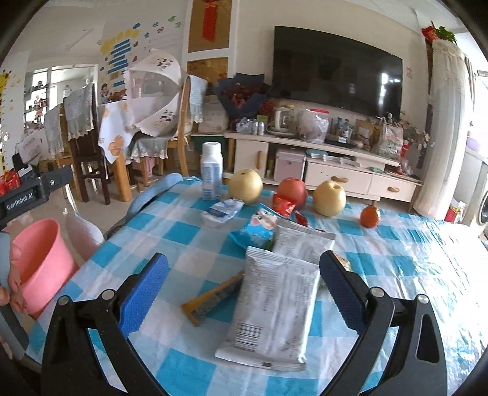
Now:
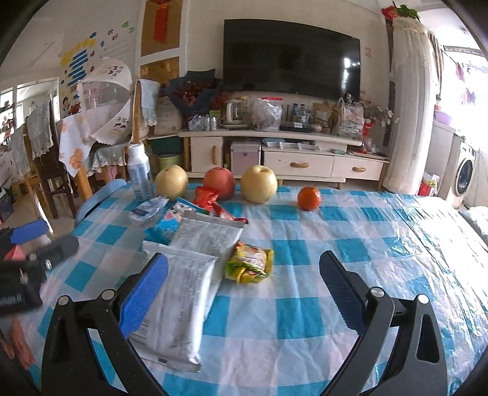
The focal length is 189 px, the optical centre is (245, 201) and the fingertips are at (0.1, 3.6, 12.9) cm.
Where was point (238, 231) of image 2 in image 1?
[331, 243]
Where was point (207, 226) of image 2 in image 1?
[305, 236]
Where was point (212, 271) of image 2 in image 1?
[318, 278]
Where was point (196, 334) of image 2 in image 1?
[305, 336]
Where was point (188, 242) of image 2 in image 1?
[291, 250]
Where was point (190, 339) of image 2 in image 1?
[302, 341]
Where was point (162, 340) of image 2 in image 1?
[275, 344]
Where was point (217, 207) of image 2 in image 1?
[301, 218]
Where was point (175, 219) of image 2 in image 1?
[261, 225]
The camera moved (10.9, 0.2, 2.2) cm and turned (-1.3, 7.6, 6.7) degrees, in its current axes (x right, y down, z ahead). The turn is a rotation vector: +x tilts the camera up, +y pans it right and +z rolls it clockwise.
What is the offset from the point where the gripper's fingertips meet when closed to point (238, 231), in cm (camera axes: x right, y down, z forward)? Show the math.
In image 1: (331, 243)
Lens distortion: too large to triangulate
Estimated depth ~ 24.8 cm
Right of the camera = (x - centre x) * depth / focal length = (238 - 245) * 24.8 / 189 = -0.9 cm
Down from the camera = (y - centre y) * depth / focal length = (231 - 201) * 24.8 / 189 = 3.9 cm
From the fingertips = (right, down, depth) - fingertips = (-0.9, 3.9, 24.8) - (0.1, 3.6, 12.9) = (-1.0, 0.3, 11.9) cm
Between the fingers? no
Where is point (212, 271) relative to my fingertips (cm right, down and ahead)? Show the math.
In image 1: (318, 278)
Lens distortion: too large to triangulate
Estimated depth ~ 19.4 cm
Right of the camera ~ -3.6 cm
Down from the camera ~ 7.6 cm
From the fingertips = (right, down, depth) - fingertips = (-3.6, 7.6, 19.4) - (0.1, 3.6, 12.9) = (-3.7, 4.0, 6.5) cm
Between the fingers? no
